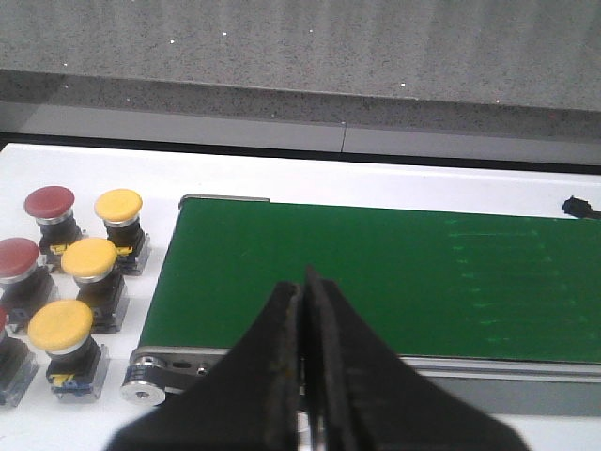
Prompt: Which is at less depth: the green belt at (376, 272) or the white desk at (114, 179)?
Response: the green belt

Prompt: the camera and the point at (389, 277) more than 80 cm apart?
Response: no

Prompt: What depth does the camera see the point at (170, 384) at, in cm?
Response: 28.6 cm

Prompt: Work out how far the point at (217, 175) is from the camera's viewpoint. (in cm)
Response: 55.3 cm

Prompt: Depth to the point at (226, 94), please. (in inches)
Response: 20.9 in

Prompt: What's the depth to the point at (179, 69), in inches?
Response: 21.4 in

